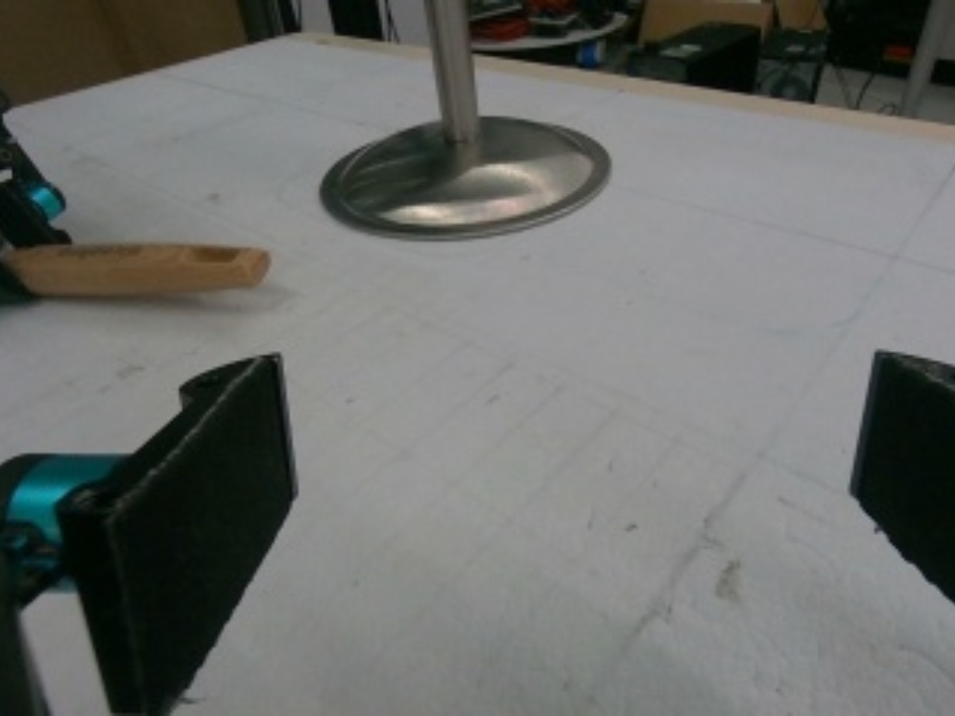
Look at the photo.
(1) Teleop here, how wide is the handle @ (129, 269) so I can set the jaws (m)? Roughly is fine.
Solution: It measures about 0.02 m.
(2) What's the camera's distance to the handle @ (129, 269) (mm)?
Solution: Around 247 mm.
